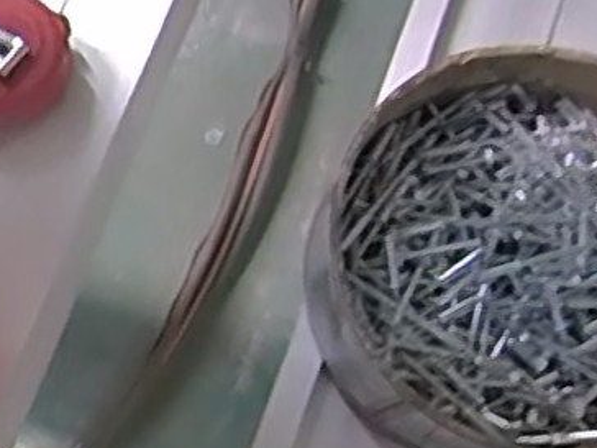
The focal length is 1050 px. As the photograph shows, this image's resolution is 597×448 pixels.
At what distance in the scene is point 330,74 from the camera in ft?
3.832

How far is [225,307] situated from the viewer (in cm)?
110.0

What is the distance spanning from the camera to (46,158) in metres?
0.525

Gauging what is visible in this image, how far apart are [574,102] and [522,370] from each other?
121mm

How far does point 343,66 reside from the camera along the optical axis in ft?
3.814

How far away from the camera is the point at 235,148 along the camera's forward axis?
1.169 meters

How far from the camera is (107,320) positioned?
108.2 cm

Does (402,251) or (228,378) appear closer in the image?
(402,251)

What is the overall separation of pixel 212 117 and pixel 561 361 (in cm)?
78.5

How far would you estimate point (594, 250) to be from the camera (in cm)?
47.6

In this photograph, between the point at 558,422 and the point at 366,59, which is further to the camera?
the point at 366,59

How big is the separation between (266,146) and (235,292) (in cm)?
17.2

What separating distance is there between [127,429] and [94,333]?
105 mm

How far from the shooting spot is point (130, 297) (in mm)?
1101

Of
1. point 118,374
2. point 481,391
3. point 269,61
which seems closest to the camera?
point 481,391

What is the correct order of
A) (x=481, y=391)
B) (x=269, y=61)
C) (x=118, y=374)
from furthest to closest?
(x=269, y=61) > (x=118, y=374) > (x=481, y=391)

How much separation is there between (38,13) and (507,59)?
0.218 m

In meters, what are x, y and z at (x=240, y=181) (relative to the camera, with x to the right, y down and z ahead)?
(-0.064, -0.047, 1.160)

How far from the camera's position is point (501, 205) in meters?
0.475

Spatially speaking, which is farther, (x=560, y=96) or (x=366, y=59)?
(x=366, y=59)

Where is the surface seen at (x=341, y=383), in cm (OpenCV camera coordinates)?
(1.9, 7.2, 47.7)

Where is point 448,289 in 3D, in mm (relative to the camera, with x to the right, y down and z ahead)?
(62, 28, 451)

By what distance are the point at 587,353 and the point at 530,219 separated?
6.2 cm
